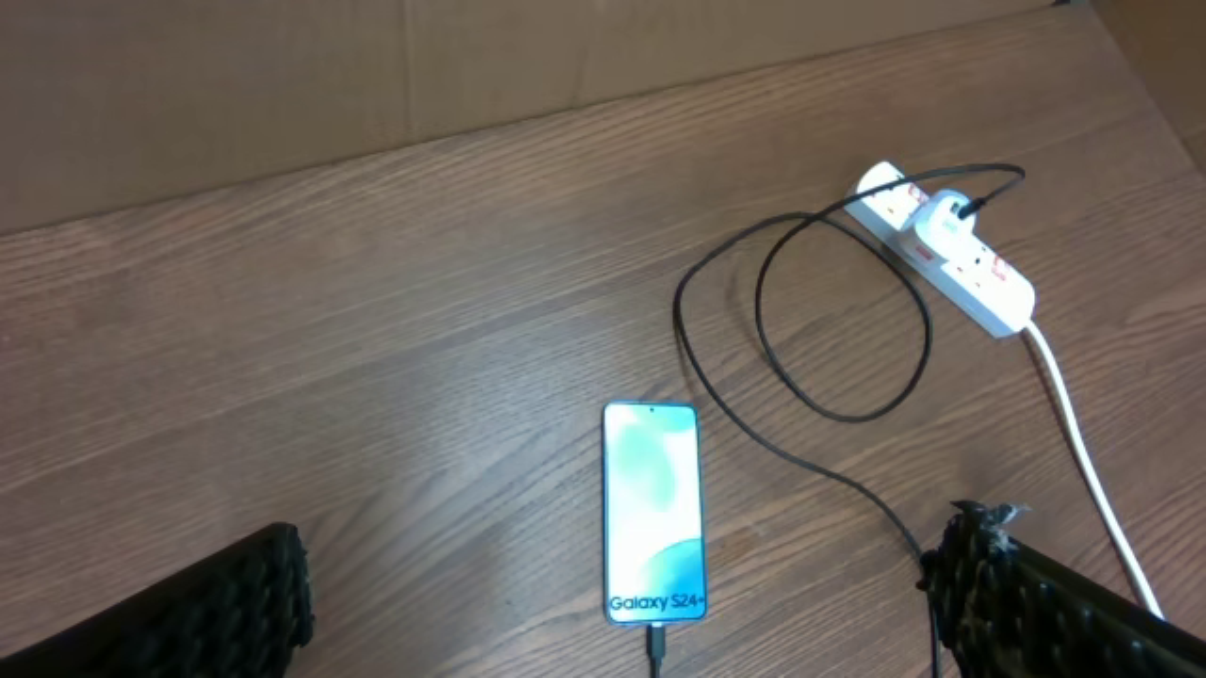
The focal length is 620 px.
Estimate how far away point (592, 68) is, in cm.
51.0
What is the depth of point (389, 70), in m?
0.420
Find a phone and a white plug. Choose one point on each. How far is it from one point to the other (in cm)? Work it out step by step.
Phone: at (654, 564), depth ≈ 44.6 cm
White plug: at (924, 232), depth ≈ 54.0 cm
Gap across the image ≈ 35.7 cm
Depth gap = 54.0 − 44.6 = 9.4 cm
Distance = √(gap across the image² + depth gap²) = √(35.7² + 9.4²) = 36.9 cm
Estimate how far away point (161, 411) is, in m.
0.403
